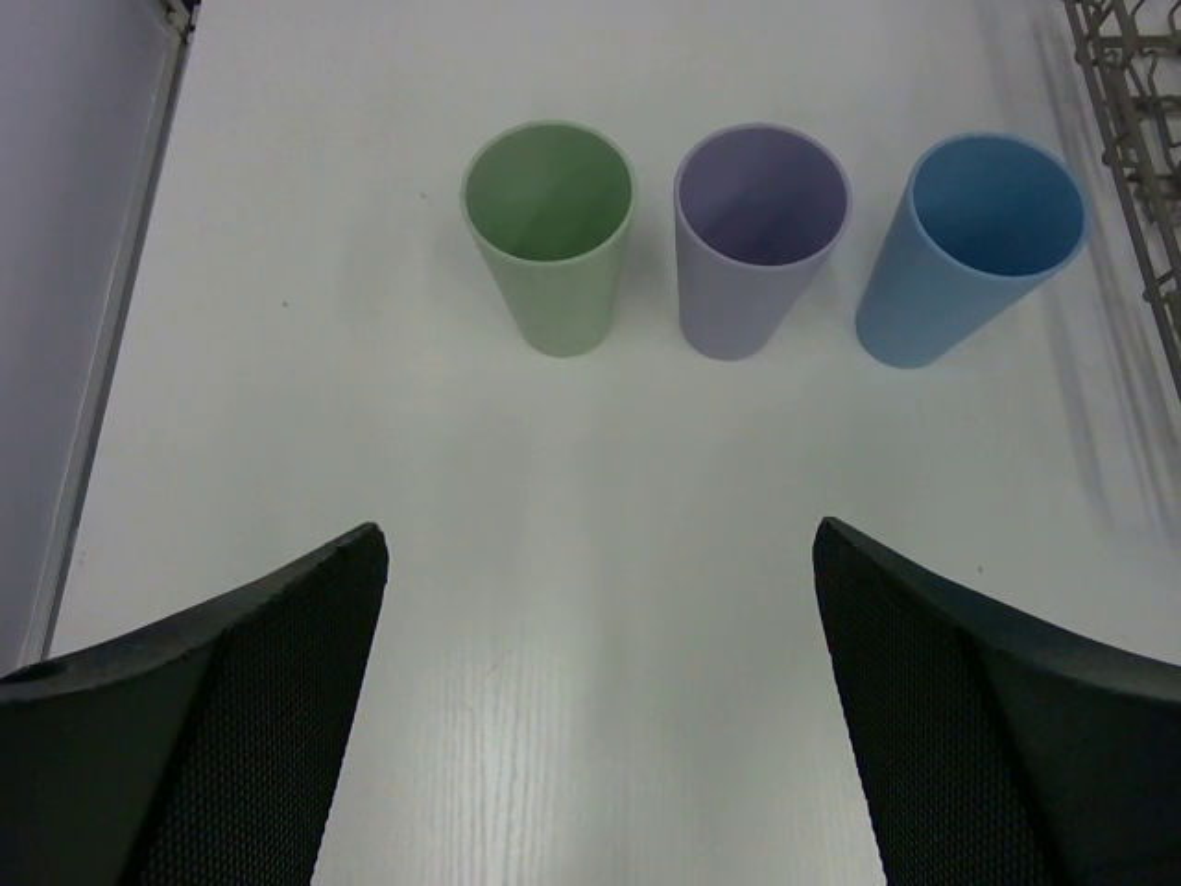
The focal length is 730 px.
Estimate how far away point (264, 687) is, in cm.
9.7
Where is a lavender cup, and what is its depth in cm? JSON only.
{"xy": [761, 194], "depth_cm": 40.2}
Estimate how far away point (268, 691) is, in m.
0.098
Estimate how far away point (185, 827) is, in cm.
7.9
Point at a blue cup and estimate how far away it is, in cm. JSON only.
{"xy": [990, 220], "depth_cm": 39.9}
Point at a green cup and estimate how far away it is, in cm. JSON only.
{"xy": [547, 185], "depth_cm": 40.2}
